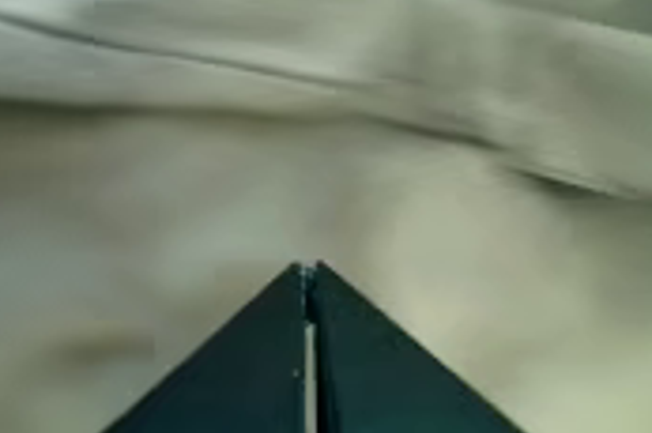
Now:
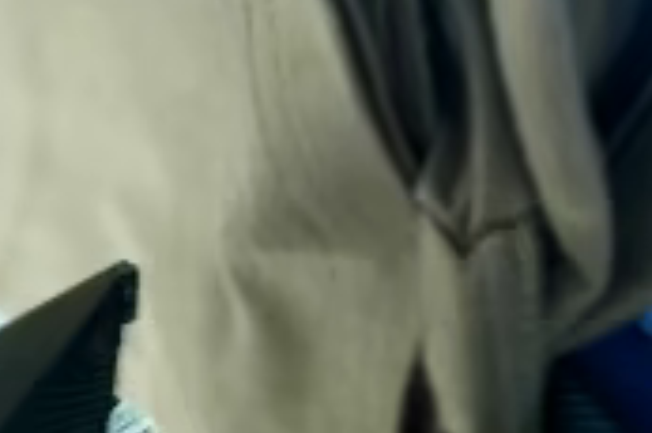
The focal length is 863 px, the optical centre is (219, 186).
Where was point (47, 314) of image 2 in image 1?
on the gripper
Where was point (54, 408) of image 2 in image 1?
on the gripper
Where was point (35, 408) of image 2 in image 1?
on the gripper
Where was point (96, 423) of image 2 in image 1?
on the gripper
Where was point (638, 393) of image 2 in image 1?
on the gripper
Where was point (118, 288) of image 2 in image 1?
on the gripper
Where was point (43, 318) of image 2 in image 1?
on the gripper
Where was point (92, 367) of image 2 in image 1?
on the gripper
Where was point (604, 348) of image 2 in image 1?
on the gripper
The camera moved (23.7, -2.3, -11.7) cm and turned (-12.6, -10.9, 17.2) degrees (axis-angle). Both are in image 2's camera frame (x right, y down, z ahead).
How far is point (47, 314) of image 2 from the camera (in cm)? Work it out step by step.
In image 1: it moves with the camera, so can't triangulate
Estimated depth ≈ 13.8 cm
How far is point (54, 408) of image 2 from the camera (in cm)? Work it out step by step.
In image 1: it moves with the camera, so can't triangulate
Estimated depth ≈ 12.4 cm
